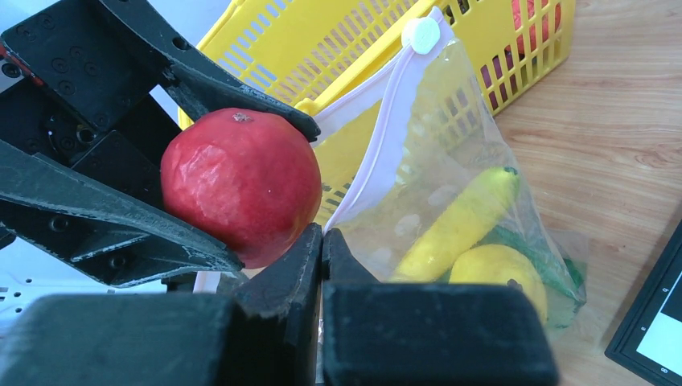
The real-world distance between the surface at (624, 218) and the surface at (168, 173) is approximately 40.2 cm.
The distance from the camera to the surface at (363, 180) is 14.4 cm.
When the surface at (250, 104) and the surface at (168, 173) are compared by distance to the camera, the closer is the surface at (168, 173).
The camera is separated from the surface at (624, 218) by 33.4 cm.
